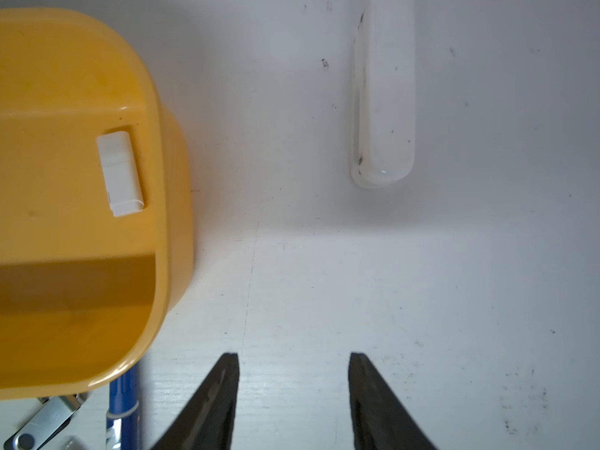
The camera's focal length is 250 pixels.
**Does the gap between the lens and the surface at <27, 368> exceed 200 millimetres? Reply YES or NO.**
NO

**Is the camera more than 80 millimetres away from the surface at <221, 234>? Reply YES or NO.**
YES

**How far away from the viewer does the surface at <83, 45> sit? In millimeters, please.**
119

